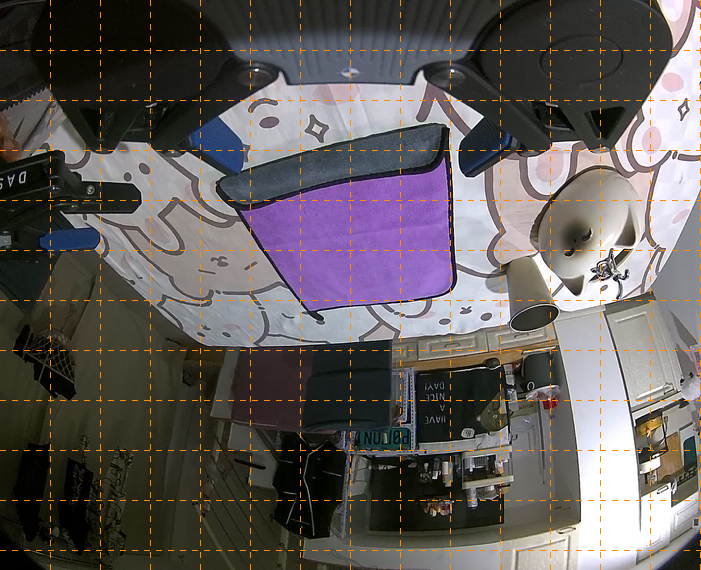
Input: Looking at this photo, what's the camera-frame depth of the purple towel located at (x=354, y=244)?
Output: 49.2 cm
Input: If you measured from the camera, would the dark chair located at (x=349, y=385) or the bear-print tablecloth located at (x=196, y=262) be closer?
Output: The bear-print tablecloth
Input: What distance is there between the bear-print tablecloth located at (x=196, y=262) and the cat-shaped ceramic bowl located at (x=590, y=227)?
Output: 63.2 cm
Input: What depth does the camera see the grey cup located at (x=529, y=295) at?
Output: 43.5 cm
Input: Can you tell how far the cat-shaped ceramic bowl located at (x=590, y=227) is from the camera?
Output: 32.7 cm
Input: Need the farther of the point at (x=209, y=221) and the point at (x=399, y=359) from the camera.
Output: The point at (x=399, y=359)
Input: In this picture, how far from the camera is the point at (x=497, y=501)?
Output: 158.9 cm
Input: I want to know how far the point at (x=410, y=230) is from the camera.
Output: 46.1 cm
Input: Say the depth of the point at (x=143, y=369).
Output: 236.3 cm
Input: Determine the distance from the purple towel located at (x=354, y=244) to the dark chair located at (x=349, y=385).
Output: 97.0 cm
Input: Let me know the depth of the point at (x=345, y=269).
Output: 53.9 cm
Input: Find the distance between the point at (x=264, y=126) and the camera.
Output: 35.5 cm
